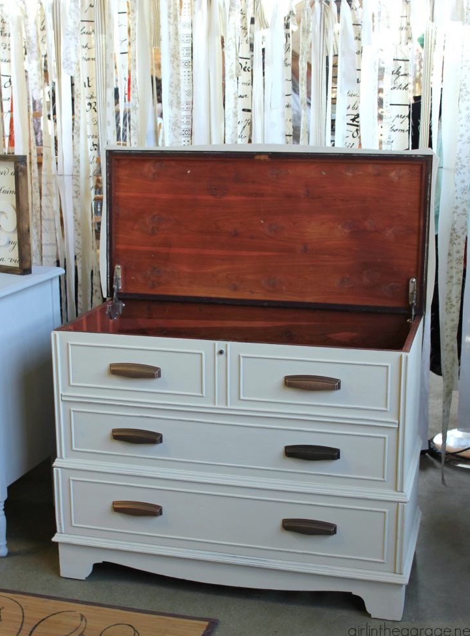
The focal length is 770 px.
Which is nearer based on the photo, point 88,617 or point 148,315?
point 88,617

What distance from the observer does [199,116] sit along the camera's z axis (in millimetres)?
2621

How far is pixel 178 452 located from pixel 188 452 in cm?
3

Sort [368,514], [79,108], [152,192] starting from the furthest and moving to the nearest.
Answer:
[79,108] > [152,192] > [368,514]

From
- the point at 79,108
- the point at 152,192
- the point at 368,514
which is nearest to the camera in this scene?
the point at 368,514

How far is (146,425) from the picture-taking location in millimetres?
2041

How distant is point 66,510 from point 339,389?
2.76 ft

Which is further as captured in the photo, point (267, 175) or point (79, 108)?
point (79, 108)

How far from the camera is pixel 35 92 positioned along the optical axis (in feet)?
9.14

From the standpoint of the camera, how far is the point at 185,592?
2.12 meters

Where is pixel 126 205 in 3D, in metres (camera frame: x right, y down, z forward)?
(-0.32, -0.34, 2.31)

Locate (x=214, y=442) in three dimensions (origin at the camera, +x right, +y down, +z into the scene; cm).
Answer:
(-5, 32, 200)

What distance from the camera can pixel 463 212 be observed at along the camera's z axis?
8.34ft

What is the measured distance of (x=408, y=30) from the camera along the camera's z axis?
2429mm

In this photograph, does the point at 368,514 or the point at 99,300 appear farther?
the point at 99,300

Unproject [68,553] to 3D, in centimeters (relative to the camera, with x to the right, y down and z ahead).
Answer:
(-47, 66, 218)

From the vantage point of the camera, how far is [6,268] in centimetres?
236

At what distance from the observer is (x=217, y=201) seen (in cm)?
225

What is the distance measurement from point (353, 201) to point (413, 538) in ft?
3.16

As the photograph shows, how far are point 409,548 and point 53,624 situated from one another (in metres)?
0.95

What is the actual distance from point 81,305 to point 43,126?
0.67m

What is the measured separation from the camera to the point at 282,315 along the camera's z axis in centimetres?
229

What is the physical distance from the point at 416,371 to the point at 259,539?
62 cm
